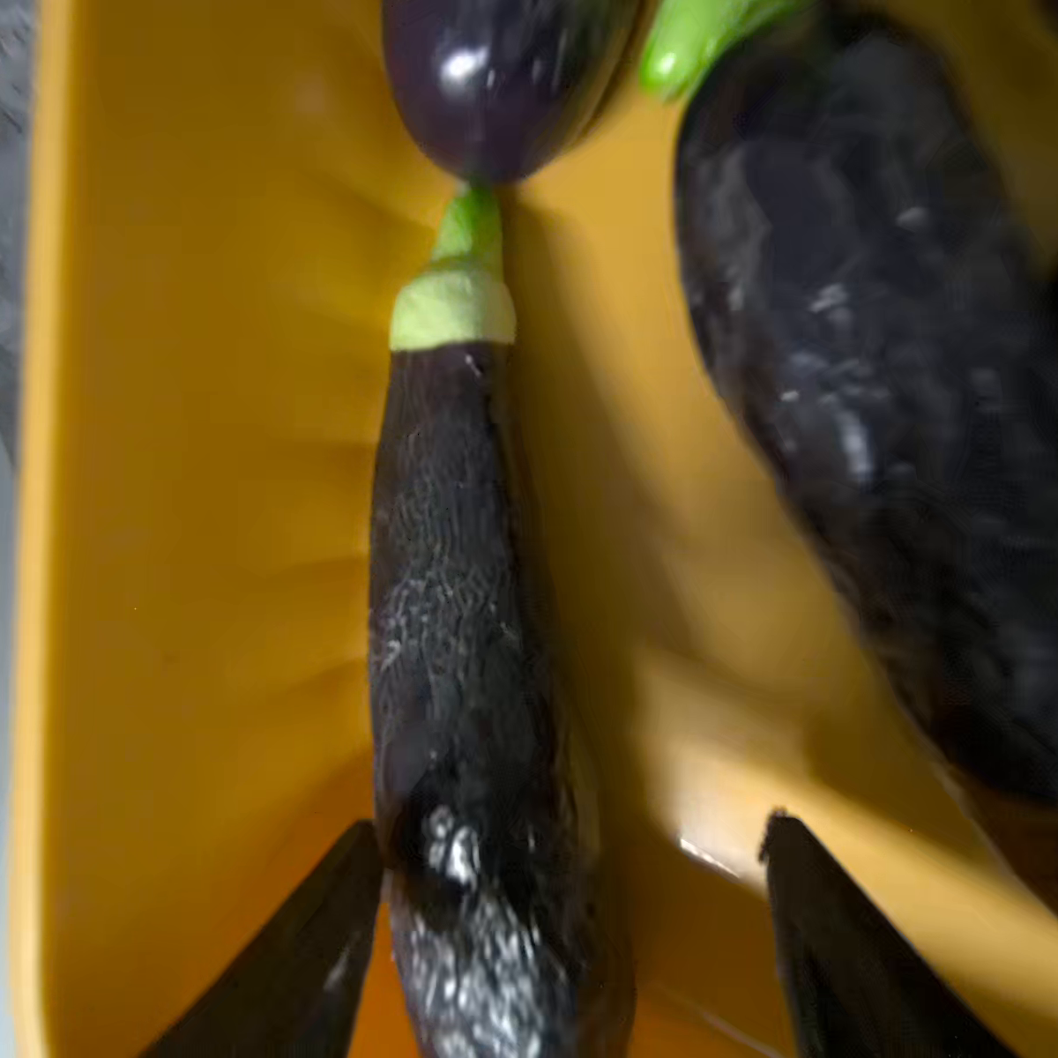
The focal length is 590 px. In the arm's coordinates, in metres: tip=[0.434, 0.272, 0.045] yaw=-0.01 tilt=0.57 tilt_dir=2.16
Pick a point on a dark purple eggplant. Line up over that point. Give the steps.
Dark purple eggplant: pixel (495, 68)
Going straight down, the gripper lands at: (584, 856)
Error right in the image ~ -0.012 m
Error up in the image ~ 0.115 m
Image right, in the arm's axes = (cos(yaw), sin(yaw)) = (cos(-0.01), sin(-0.01)) = (1.000, -0.010)
Image up, in the arm's axes = (-sin(yaw), cos(yaw)) = (0.010, 1.000)
Move = error right * image right + error up * image up = -0.012 * (1.000, -0.010) + 0.115 * (0.010, 1.000) = (-0.011, 0.115) m
Goal = tip + move = (0.434, 0.272) + (-0.011, 0.115) = (0.423, 0.387) m
Distance to move = sqrt((-0.011)**2 + 0.115**2) = 0.116 m
Already lined up (within 0.02 m)? 0.116 >= 0.02, so no
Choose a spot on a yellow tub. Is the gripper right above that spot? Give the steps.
Yellow tub: pixel (237, 192)
Going straight down, the gripper lands at: (584, 856)
Error right in the image ~ -0.053 m
Error up in the image ~ 0.099 m
Image right, in the arm's axes = (cos(yaw), sin(yaw)) = (cos(-0.01), sin(-0.01)) = (1.000, -0.010)
Image up, in the arm's axes = (-sin(yaw), cos(yaw)) = (0.010, 1.000)
Move = error right * image right + error up * image up = -0.053 * (1.000, -0.010) + 0.099 * (0.010, 1.000) = (-0.052, 0.100) m
Goal = tip + move = (0.434, 0.272) + (-0.052, 0.100) = (0.382, 0.372) m
Distance to move = sqrt((-0.052)**2 + 0.100**2) = 0.113 m
Lined up (within 0.02 m)? 0.113 >= 0.02, so no
